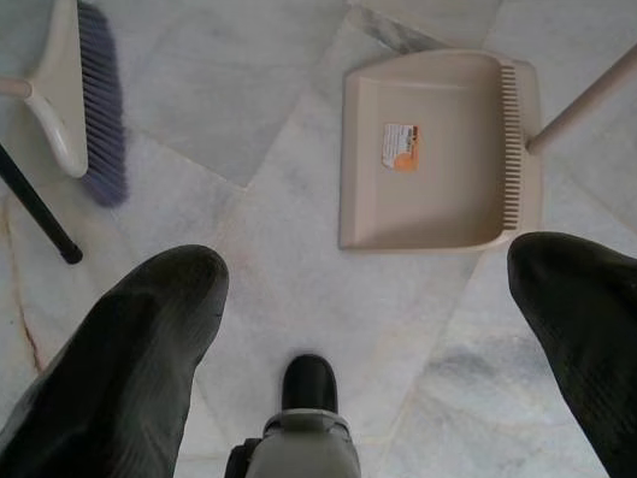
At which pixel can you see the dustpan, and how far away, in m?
(429, 151), 0.661 m

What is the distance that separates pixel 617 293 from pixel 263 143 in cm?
64.0

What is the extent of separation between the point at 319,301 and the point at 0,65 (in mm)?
604

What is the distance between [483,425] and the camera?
2.079 feet

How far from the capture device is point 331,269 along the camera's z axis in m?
0.660

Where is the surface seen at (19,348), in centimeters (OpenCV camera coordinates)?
(-41.4, 15.2, 65.9)

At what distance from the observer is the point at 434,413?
637 millimetres

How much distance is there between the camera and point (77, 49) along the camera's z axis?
1.975 ft

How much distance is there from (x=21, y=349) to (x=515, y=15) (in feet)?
2.744

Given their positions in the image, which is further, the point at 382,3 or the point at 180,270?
the point at 382,3

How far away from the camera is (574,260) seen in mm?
83

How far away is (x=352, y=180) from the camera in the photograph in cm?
66.6

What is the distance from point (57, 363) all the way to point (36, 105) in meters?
0.576

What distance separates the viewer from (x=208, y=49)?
704 millimetres

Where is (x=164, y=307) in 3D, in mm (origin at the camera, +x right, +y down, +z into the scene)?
(-23, 10, 73)

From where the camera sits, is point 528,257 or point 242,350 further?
point 242,350

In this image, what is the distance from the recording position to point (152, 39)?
70.9cm

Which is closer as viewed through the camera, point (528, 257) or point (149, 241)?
point (528, 257)
